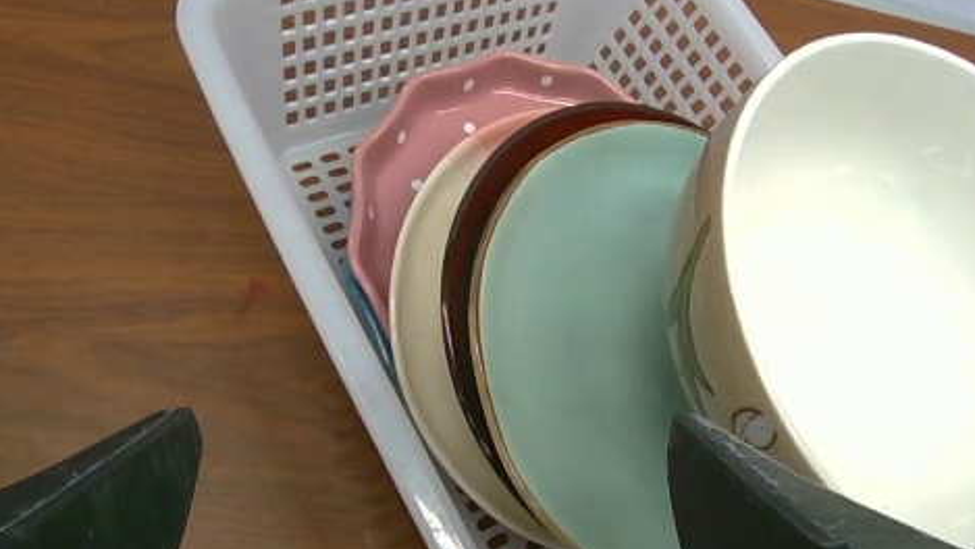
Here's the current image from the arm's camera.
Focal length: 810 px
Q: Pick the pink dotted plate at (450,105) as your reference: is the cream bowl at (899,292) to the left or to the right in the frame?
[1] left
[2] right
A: 2
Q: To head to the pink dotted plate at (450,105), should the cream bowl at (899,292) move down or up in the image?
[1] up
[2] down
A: 1
